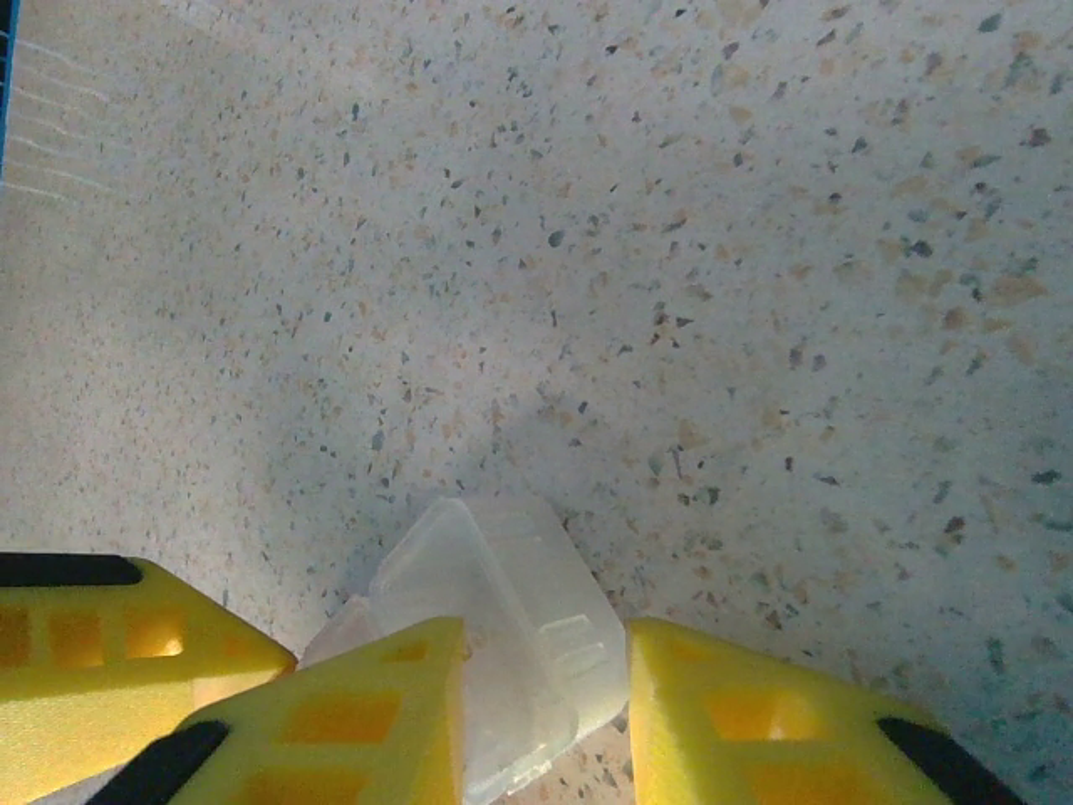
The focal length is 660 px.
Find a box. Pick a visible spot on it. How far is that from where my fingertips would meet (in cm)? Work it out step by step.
Where the fingertips would meet: at (548, 653), depth ≈ 9.3 cm
Box: at (505, 581), depth ≈ 9.6 cm
Forward = object depth - fingertip depth = 9.6 - 9.3 = 0.3 cm
Right of the fingertips ≈ -0.6 cm
Down from the fingertips ≈ -1.0 cm
Distance = √(forward² + right² + down²) = √(0.3² + (-0.6)² + (-1.0)²) = 1.2 cm
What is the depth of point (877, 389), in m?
0.083
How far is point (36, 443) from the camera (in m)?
0.342
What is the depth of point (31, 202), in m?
0.386
